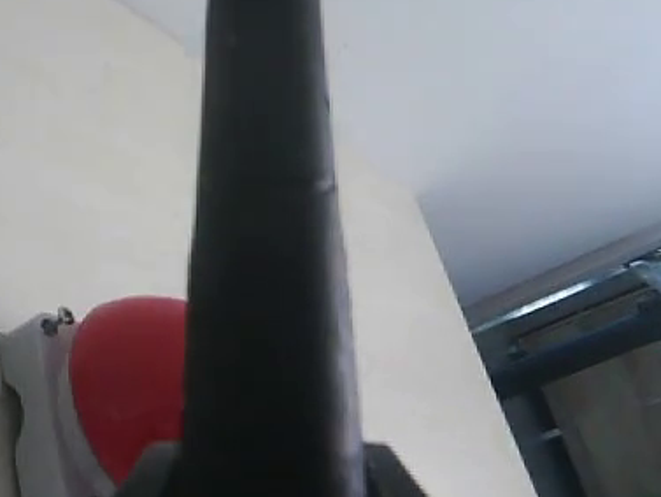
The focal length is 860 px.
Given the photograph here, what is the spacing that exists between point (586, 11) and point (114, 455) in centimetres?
62.8

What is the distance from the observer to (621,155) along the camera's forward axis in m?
1.104

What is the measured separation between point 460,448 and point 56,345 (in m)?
0.501

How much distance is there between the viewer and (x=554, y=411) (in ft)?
12.360

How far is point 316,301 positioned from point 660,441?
382.7cm

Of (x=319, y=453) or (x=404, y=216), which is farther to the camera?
(x=404, y=216)

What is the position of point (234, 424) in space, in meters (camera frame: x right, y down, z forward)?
(-0.010, 0.018, 0.089)

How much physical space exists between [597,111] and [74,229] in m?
0.709

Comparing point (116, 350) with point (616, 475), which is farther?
point (616, 475)

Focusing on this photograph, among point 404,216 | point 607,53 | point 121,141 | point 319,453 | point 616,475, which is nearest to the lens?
point 319,453

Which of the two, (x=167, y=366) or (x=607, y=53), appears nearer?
(x=167, y=366)

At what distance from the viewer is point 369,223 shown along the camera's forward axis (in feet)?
2.681

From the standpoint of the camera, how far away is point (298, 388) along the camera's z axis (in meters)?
0.091

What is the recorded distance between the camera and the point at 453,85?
32.06 inches

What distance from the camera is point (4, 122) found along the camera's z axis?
38.9 centimetres

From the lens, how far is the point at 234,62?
11.3cm

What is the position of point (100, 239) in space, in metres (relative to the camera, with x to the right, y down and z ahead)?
(-0.112, -0.004, 0.414)

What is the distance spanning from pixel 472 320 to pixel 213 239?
1432 millimetres

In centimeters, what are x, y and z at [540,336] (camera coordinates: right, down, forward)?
(83.7, 35.2, 352.6)

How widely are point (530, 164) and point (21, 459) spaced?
0.844m

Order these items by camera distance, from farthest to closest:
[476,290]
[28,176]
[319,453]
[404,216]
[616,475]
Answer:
1. [616,475]
2. [476,290]
3. [404,216]
4. [28,176]
5. [319,453]

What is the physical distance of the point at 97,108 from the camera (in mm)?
470

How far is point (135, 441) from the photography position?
0.285 metres
